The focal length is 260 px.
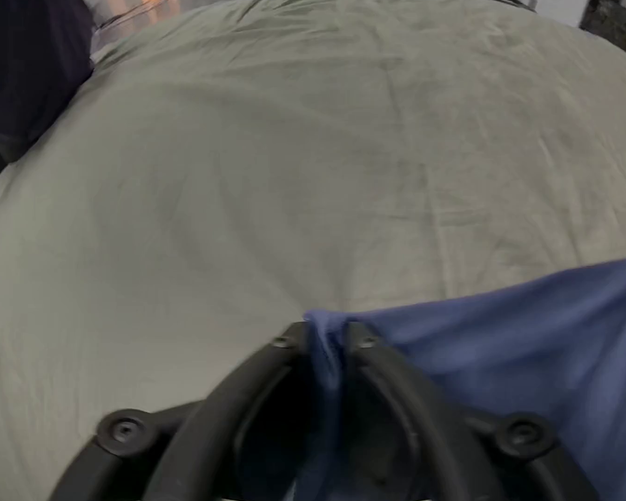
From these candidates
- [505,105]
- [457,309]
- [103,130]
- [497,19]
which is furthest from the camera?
[497,19]

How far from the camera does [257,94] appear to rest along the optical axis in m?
0.19

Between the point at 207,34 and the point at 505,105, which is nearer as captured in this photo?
the point at 505,105

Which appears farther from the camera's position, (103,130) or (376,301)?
(103,130)

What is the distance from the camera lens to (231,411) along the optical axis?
0.197 feet

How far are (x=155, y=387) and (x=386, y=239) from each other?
0.448 feet

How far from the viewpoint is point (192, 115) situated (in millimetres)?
188

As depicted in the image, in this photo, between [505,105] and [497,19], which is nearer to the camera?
[505,105]

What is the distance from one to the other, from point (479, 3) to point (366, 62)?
42.3cm

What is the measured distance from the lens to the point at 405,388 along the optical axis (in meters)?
0.07

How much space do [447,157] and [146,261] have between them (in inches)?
7.46

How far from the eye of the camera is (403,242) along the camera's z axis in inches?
4.82

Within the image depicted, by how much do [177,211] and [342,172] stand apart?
0.336ft

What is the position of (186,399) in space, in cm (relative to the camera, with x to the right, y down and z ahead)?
(-5.8, 7.1, 10.4)

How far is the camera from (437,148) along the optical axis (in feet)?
0.47

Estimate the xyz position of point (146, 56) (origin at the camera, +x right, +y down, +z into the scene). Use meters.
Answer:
(-0.280, -0.300, 0.295)

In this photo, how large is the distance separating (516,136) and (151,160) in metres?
0.28

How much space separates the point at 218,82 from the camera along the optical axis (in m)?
0.21

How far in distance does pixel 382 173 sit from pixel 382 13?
30.1 centimetres

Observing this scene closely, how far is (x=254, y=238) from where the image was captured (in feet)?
0.44

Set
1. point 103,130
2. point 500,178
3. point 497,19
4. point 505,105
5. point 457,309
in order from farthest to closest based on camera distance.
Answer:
point 497,19
point 103,130
point 505,105
point 500,178
point 457,309

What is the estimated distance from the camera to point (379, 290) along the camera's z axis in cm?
11.5

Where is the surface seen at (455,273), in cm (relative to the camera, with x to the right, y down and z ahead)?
(6.6, 1.2, 11.3)
